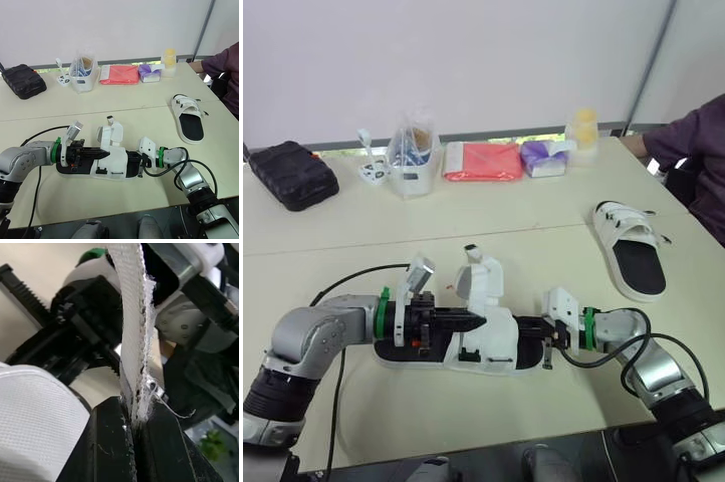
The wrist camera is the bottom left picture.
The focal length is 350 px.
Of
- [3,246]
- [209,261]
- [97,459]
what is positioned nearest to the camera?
[97,459]

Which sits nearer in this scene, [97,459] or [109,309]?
[97,459]

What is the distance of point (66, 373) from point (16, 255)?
17.5cm

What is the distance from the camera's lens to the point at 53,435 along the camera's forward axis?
0.398ft

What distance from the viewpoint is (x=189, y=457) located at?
0.067 meters

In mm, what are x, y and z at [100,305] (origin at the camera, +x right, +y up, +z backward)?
(-10, 30, -189)

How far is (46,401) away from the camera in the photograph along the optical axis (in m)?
0.137

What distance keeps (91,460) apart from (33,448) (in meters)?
0.050

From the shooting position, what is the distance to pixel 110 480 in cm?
6.0

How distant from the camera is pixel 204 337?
277 millimetres

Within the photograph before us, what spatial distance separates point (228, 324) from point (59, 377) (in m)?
0.094

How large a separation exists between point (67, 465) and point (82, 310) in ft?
0.421

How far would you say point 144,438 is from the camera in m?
0.072

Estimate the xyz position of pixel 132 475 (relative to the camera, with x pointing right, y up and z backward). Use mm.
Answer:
(2, -20, -62)

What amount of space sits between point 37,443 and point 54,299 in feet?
0.343

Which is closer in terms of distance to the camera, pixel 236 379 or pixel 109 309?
pixel 109 309

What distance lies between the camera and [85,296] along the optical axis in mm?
187

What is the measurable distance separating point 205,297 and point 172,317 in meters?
0.089

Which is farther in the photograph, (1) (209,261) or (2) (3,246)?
(2) (3,246)

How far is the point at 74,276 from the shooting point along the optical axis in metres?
0.215

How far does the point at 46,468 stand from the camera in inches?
4.12

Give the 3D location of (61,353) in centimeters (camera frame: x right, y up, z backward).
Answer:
(-3.3, 0.5, -19.6)

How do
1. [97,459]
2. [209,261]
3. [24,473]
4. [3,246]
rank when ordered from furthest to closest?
1. [3,246]
2. [209,261]
3. [24,473]
4. [97,459]
